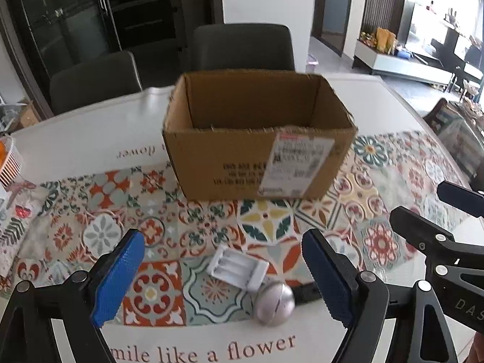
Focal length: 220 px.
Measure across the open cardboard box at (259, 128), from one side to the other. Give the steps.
Real span ≈ 21.0 cm
Opposite edges: (259, 69), (260, 199)
Span in the image = sqrt((260 - 259)^2 + (199 - 69)^2) = 130 px
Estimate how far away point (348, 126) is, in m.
0.252
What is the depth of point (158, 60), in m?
2.482
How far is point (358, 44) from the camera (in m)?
1.965
